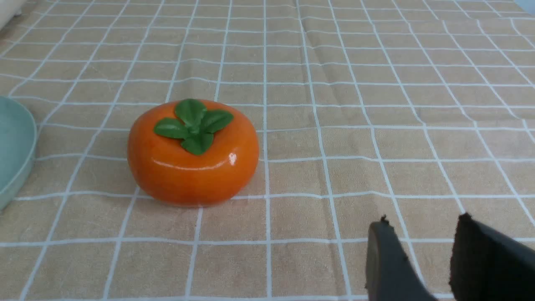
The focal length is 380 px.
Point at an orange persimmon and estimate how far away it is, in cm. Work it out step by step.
Location: (192, 152)
Endpoints: (127, 153), (258, 153)
Apparent size = 258 - 127 = 131 px
Actual size ≈ 8.7 cm
Distance = focal length * actual size / apparent size = 380 * 8.7 / 131 = 25.2 cm
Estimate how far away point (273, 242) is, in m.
0.254
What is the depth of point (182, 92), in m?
0.381
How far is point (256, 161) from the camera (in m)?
0.266
